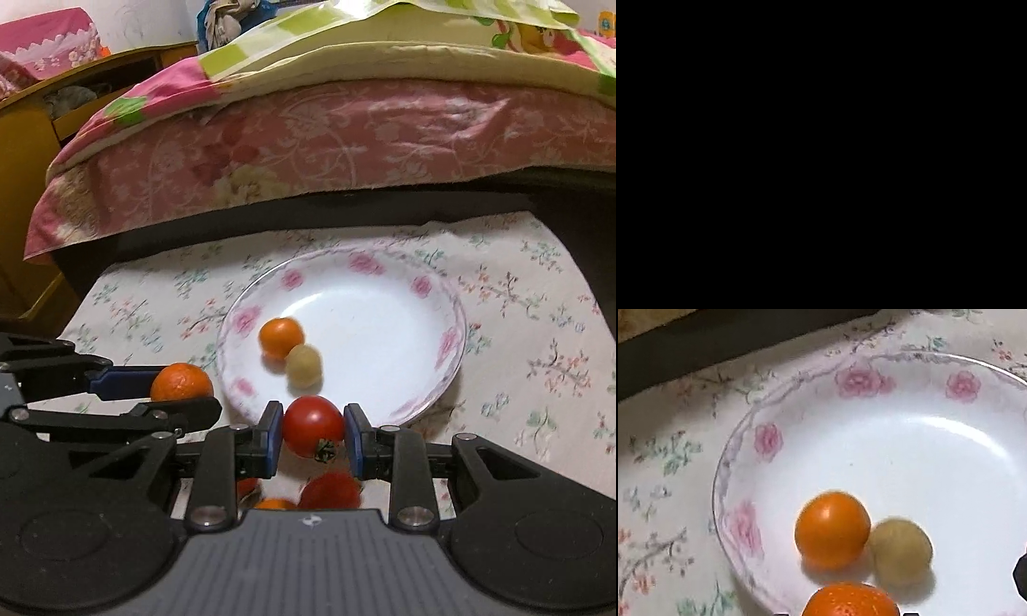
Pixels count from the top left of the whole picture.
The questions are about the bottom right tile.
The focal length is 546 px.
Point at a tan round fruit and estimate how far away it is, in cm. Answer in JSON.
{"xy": [901, 551], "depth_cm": 22.4}
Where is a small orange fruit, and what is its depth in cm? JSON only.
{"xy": [833, 529], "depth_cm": 22.7}
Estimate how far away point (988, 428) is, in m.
0.288
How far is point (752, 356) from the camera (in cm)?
35.1
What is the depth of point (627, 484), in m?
0.293
